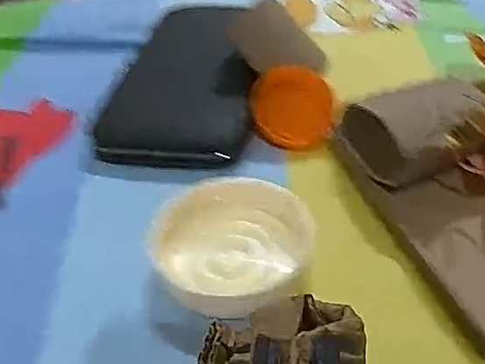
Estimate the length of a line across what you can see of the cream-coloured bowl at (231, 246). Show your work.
Physical span: about 6.0 cm
Edges: (148, 248), (313, 248)
Span in the image = 313 - 148 = 165 px
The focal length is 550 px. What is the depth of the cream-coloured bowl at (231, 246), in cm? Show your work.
Distance = focal length * physical span / span in the image = 550 * 6.0 / 165 = 20.0 cm
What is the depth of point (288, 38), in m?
0.276
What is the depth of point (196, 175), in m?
0.249
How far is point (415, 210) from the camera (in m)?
0.231
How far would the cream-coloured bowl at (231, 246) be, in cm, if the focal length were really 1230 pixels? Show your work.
Distance = focal length * physical span / span in the image = 1230 * 6.0 / 165 = 44.7 cm
